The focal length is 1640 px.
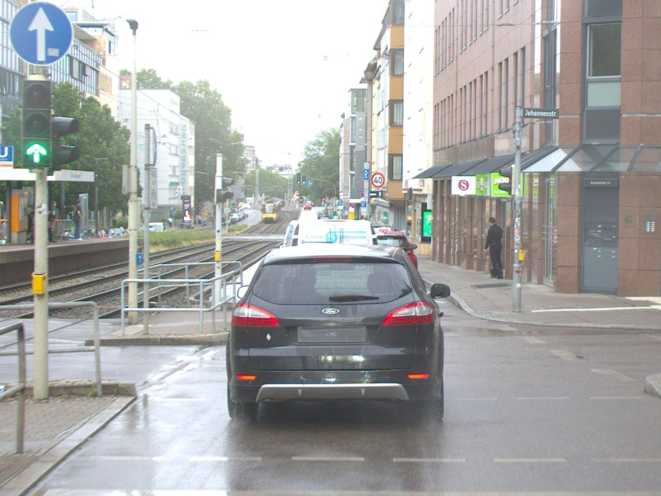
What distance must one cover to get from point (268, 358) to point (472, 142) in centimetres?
5035

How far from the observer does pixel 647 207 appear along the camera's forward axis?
3472cm

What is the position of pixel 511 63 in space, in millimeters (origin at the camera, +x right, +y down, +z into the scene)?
(5298, -5377, 48021)

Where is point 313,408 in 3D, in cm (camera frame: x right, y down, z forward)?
(-13, 124, 1277)

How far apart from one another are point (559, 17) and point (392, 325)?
27.5m

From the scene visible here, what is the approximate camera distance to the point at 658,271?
34.6 meters

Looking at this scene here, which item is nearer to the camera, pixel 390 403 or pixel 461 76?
pixel 390 403

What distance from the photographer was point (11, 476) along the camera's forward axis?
34.2 ft

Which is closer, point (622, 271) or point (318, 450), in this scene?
point (318, 450)

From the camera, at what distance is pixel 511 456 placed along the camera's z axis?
38.0 ft

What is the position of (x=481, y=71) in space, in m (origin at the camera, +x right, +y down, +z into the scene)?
(5.29, -6.14, 57.47)

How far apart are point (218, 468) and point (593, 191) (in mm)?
25533

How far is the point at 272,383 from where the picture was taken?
1270cm

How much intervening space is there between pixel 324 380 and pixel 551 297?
2196cm

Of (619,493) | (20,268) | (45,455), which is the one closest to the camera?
(619,493)

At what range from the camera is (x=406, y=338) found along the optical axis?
41.4ft

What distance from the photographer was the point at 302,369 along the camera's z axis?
496 inches

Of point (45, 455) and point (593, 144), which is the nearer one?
point (45, 455)

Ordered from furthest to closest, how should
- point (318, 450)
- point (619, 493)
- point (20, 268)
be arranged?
point (20, 268)
point (318, 450)
point (619, 493)

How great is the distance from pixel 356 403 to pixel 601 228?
23.7 meters

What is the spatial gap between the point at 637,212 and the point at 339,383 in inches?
917

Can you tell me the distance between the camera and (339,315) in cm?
1259

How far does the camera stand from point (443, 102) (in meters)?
77.0
